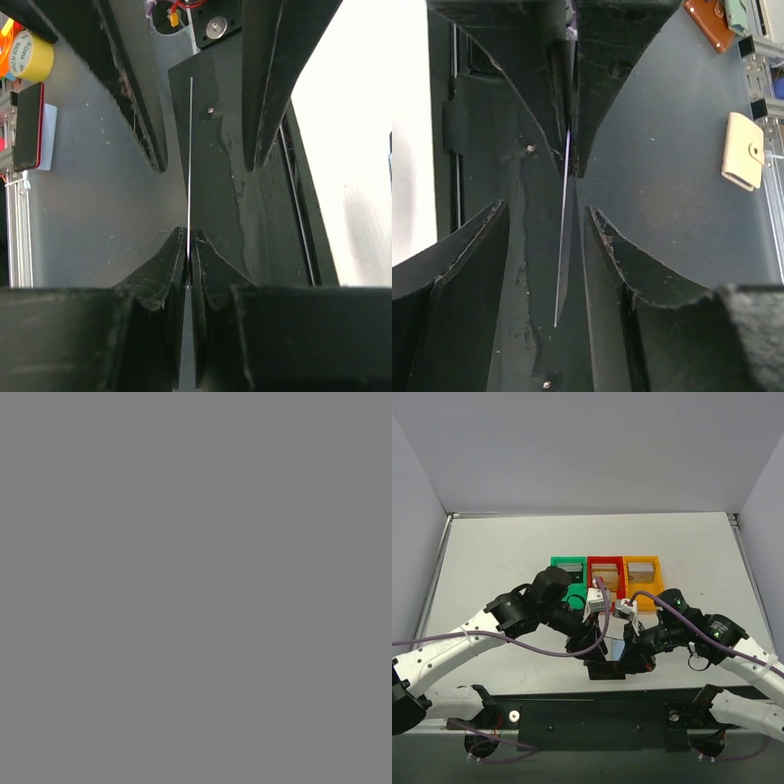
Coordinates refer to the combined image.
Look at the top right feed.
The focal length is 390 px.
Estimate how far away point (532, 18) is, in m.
0.097
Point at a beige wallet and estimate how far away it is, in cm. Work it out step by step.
Location: (743, 150)
Endpoints: (740, 187), (748, 119)
Span in the image = √((748 - 740)² + (187 - 119)²) = 68 px
Real span ≈ 11.2 cm
Depth = focal length × real span / span in the image = 390 × 11.2 / 68 = 64.2 cm
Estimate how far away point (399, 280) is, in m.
0.077
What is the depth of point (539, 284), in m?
0.402
